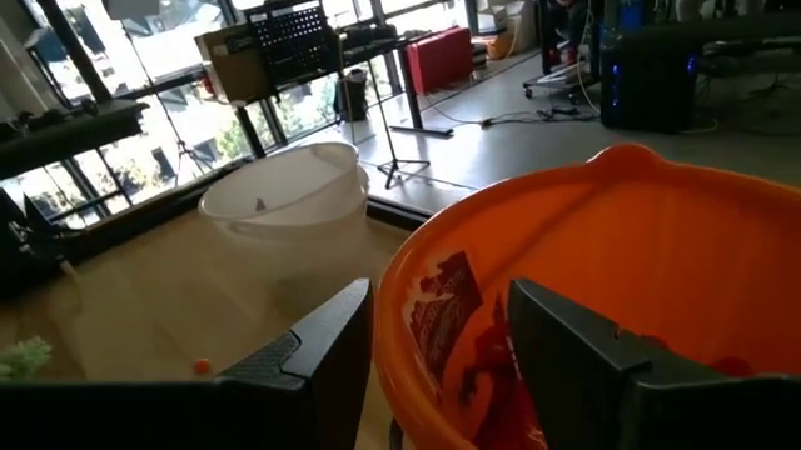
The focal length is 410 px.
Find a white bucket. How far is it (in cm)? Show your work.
Location: (284, 206)
Edges: (211, 219), (365, 210)
Apparent size = √((365 − 211)² + (219 − 210)²) = 154 px
Real size ≈ 12.5 cm
Depth = focal length × real size / apparent size = 410 × 12.5 / 154 = 33.3 cm
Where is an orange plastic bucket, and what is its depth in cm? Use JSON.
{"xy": [660, 239], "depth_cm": 19.8}
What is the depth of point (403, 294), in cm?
16.1
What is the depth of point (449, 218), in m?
0.199
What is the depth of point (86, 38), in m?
2.961
